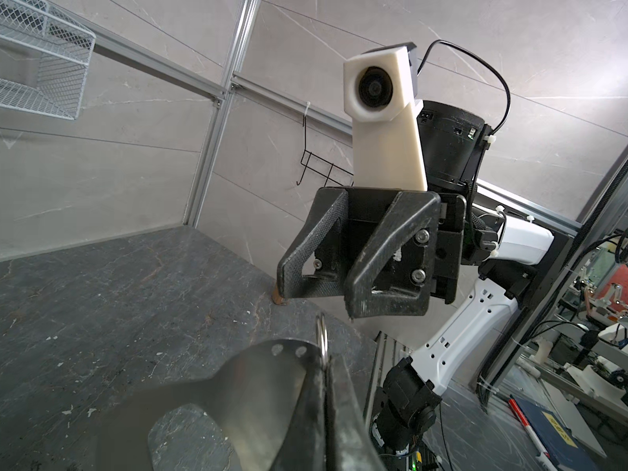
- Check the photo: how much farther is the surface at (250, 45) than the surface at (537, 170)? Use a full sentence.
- From the camera, the surface at (250, 45) is more distant than the surface at (537, 170) by 19.5 cm.
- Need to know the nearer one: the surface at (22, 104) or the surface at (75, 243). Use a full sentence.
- Checking the surface at (22, 104) against the surface at (75, 243), the one with less depth is the surface at (22, 104).
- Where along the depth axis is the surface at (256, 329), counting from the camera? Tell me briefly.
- The surface at (256, 329) is at a depth of 61.4 cm.
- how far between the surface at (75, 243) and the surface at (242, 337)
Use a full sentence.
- The direct distance between the surface at (75, 243) and the surface at (242, 337) works out to 43.2 cm.
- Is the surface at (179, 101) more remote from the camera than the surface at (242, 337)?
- Yes.
